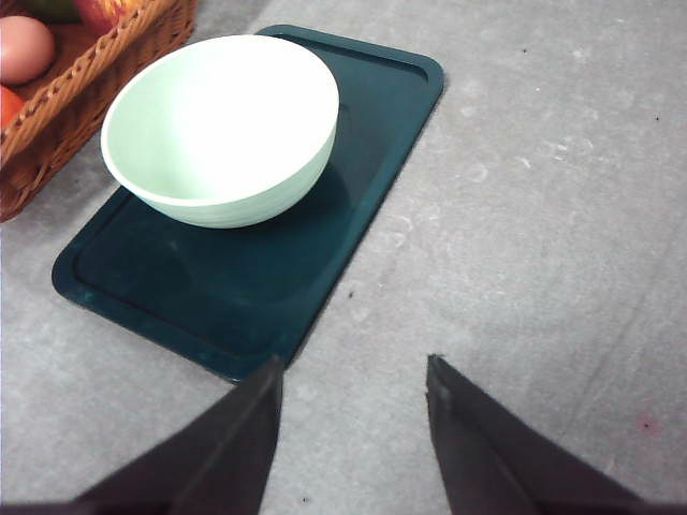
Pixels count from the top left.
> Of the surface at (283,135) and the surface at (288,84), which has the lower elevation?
The surface at (283,135).
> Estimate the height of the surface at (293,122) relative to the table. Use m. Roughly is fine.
Approx. 0.03 m.
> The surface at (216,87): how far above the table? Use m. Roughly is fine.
Approx. 0.04 m.
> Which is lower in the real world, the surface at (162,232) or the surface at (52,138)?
The surface at (162,232).
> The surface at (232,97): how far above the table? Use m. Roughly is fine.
Approx. 0.04 m.
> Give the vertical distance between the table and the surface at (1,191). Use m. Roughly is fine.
Approx. 0.03 m.
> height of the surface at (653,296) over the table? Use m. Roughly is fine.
Approx. 0.00 m.
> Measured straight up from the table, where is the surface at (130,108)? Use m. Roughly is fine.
Approx. 0.06 m.
